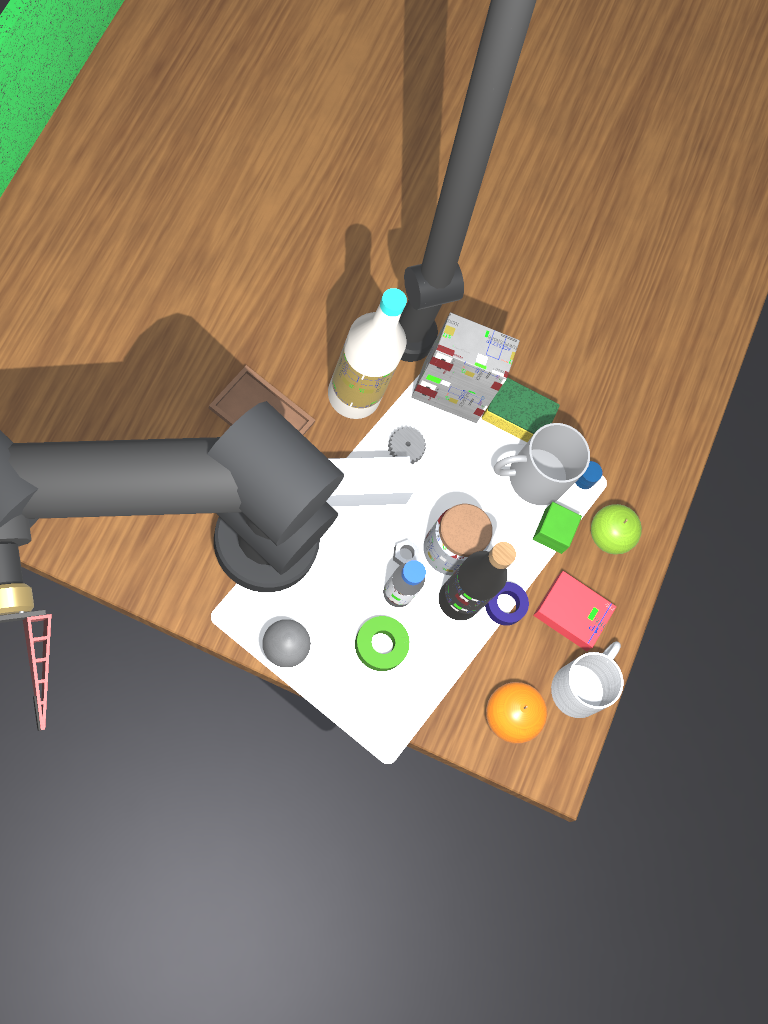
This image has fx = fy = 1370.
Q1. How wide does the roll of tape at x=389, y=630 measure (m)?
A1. 0.07 metres.

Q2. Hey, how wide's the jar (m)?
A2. 0.06 metres.

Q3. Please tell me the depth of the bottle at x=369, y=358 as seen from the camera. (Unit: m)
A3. 1.75 metres.

